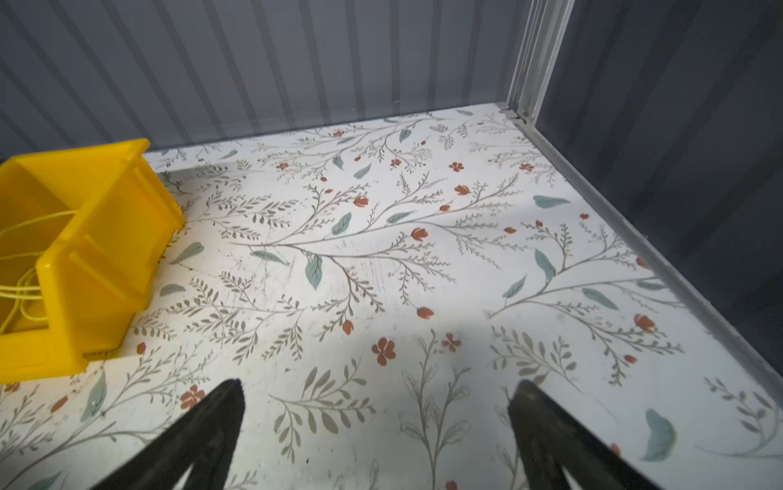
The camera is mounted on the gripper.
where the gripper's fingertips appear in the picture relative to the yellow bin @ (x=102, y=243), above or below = below
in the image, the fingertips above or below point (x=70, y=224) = below
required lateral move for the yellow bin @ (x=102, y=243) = left
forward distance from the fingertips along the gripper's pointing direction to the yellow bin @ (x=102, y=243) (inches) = 4.4
